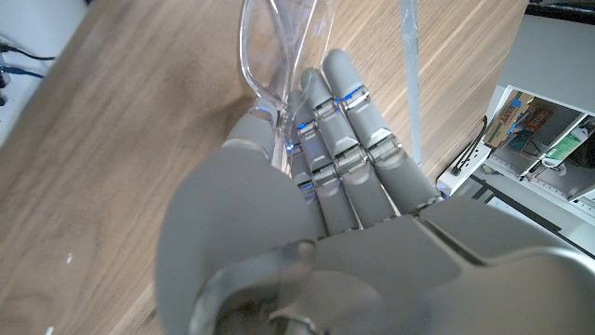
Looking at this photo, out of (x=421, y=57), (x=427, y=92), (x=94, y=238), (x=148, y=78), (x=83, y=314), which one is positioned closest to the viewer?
(x=148, y=78)

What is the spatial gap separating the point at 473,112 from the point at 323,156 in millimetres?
502

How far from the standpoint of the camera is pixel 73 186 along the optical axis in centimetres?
11.3

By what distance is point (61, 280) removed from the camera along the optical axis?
139 millimetres

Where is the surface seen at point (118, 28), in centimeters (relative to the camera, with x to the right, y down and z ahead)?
(-7.8, -5.9, 8.9)

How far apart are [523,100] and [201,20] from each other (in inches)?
74.09

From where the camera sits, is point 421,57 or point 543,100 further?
point 543,100

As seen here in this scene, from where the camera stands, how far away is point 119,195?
12.9 cm

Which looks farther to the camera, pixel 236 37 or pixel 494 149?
pixel 494 149

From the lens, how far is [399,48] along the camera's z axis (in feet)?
0.65

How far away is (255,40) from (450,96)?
33.8cm

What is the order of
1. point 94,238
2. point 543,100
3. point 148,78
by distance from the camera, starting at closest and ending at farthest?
point 148,78 < point 94,238 < point 543,100

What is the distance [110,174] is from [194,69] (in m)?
0.07

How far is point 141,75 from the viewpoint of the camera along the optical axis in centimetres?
10.3

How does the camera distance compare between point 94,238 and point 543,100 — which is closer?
point 94,238

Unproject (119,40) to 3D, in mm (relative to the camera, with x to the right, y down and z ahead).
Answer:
(-79, -56, 91)

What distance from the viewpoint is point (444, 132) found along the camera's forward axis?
410mm

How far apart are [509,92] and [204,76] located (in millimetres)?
1861

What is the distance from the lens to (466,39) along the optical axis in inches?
10.11

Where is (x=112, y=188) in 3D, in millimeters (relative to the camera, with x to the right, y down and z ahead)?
(-112, 6, 125)

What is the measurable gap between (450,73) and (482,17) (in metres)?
0.06

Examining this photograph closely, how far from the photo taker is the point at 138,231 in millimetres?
151

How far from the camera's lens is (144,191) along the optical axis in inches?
5.37
